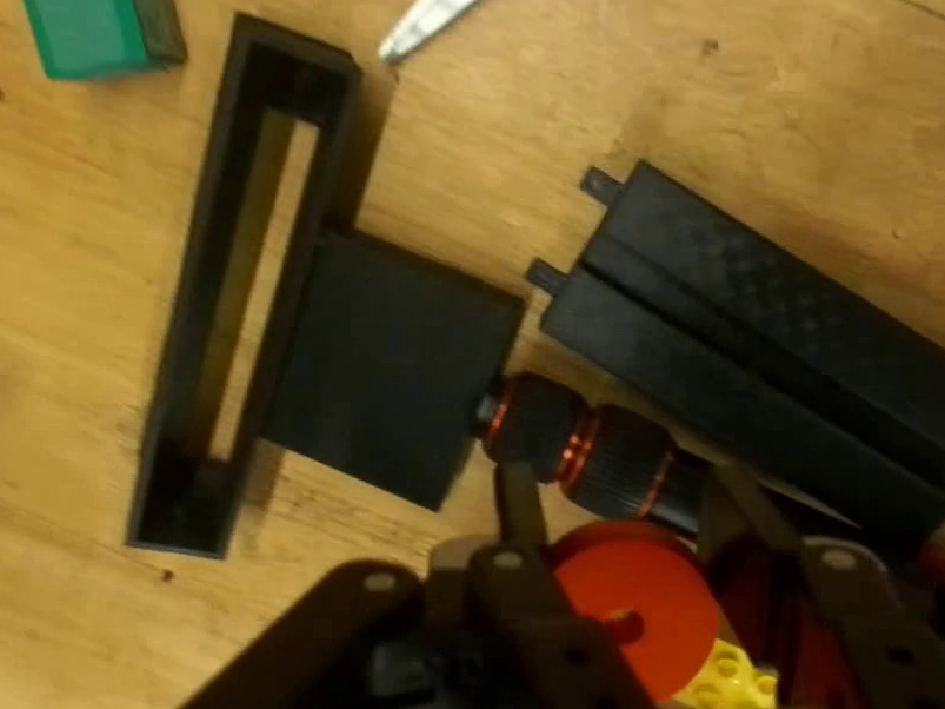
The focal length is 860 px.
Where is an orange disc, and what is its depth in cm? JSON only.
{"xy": [629, 571], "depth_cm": 16.1}
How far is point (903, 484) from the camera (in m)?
0.29
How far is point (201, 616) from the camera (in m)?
0.38
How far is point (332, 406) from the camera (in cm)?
30.1
